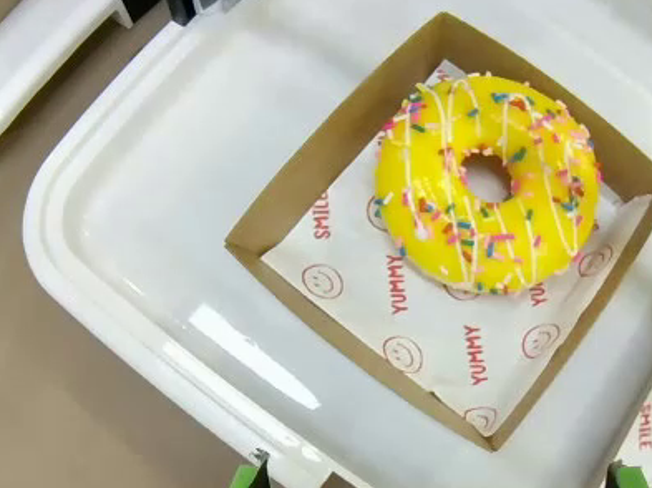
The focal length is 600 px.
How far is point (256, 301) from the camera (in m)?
0.24
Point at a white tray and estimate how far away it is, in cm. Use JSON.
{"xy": [136, 196], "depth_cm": 23.5}
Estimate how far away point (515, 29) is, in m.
0.27
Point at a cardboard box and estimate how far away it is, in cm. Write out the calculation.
Pixel: (443, 39)
Endpoints: (327, 122), (590, 326)
Size in pixels = √((590 - 327)² + (326 - 122)²) = 333 px
True size ≈ 13.2 cm
Distance = focal length · true size / size in pixels = 600 · 13.2 / 333 = 23.8 cm
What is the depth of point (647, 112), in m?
0.27
